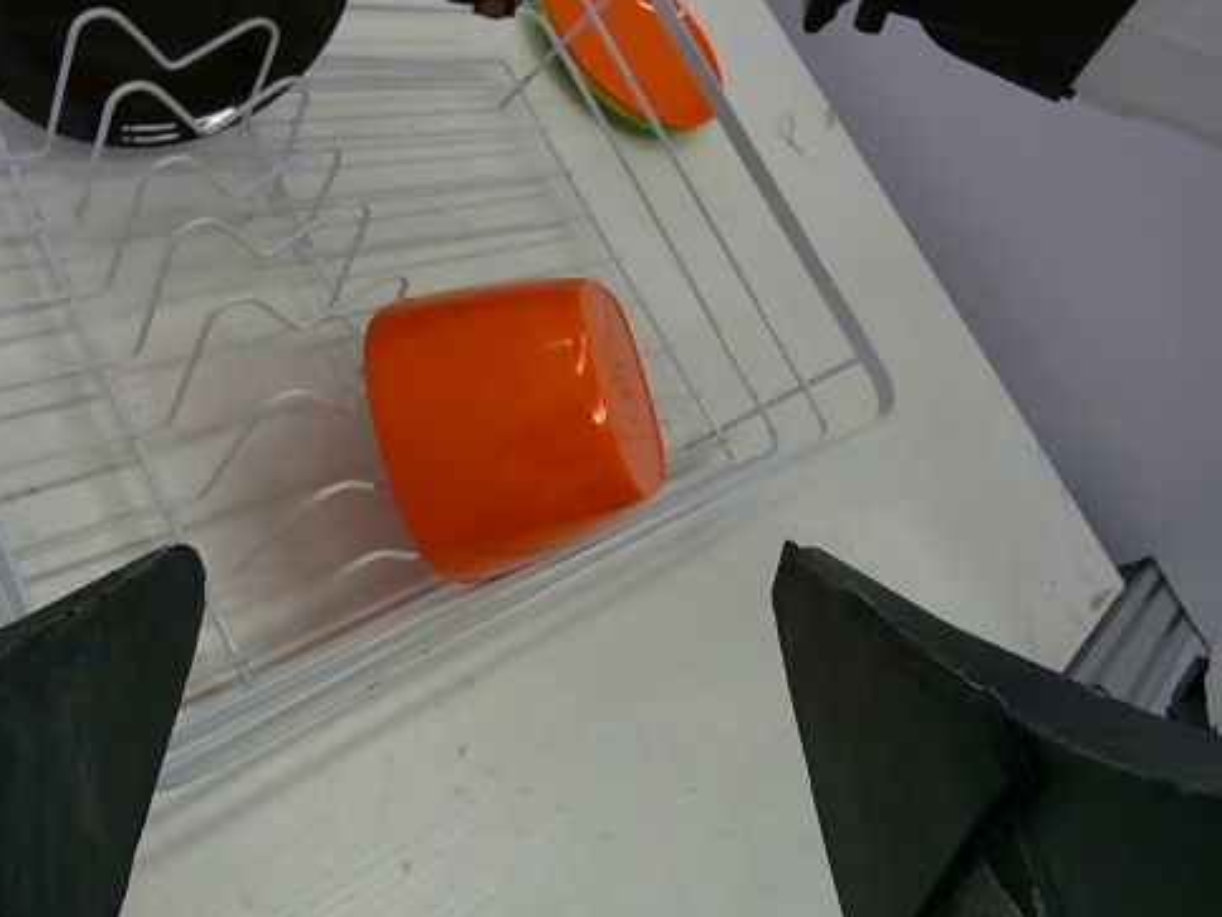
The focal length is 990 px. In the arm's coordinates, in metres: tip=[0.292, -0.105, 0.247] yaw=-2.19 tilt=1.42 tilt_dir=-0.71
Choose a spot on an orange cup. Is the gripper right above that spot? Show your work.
Orange cup: at (511, 413)
Where the gripper would land: (112, 848)
Gap right in the image ≈ 0.077 m
Gap up in the image ≈ 0.131 m
Image right, in the arm's axes = (cos(yaw), sin(yaw)) = (cos(-2.19), sin(-2.19)) = (-0.580, -0.814)
Image up, in the arm's axes = (-sin(yaw), cos(yaw)) = (0.814, -0.580)
Move = gap right × image right + gap up × image up = 0.077 × (-0.580, -0.814) + 0.131 × (0.814, -0.580) = (0.062, -0.139) m
Goal = tip + move = (0.292, -0.105) + (0.062, -0.139) = (0.354, -0.244) m
Distance to move = √(0.062² + (-0.139)²) = 0.152 m
Lined up (within 0.02 m)? 0.152 ≥ 0.02, so no
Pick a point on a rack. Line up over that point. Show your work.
Rack: at (124, 332)
Where the gripper would land: (112, 848)
Gap right in the image ≈ -0.038 m
Gap up in the image ≈ 0.190 m
Image right, in the arm's axes = (cos(yaw), sin(yaw)) = (cos(-2.19), sin(-2.19)) = (-0.580, -0.814)
Image up, in the arm's axes = (-sin(yaw), cos(yaw)) = (0.814, -0.580)
Move = gap right × image right + gap up × image up = -0.038 × (-0.580, -0.814) + 0.190 × (0.814, -0.580) = (0.177, -0.079) m
Goal = tip + move = (0.292, -0.105) + (0.177, -0.079) = (0.469, -0.184) m
Distance to move = √(0.177² + (-0.079)²) = 0.194 m
Lined up before moving (within 0.02 m)? 0.194 ≥ 0.02, so no
